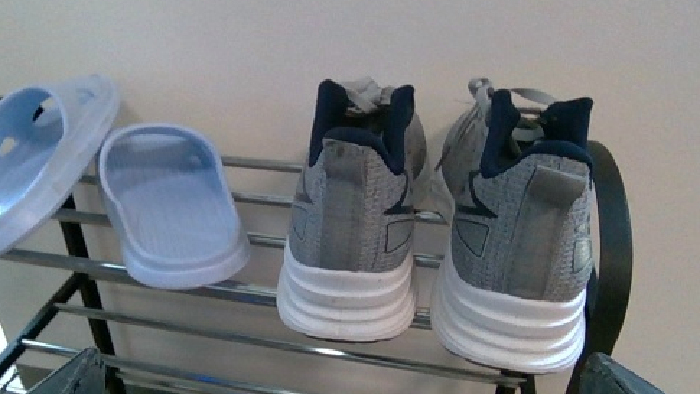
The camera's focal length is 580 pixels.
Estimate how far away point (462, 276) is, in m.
0.308
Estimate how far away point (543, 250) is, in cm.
27.4
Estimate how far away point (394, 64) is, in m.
0.496
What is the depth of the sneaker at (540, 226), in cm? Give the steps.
True size ≈ 6.8 cm
Edge pixels: (452, 226), (589, 226)
Apparent size = 589 - 452 = 137 px
Distance = focal length * true size / apparent size = 580 * 6.8 / 137 = 28.8 cm
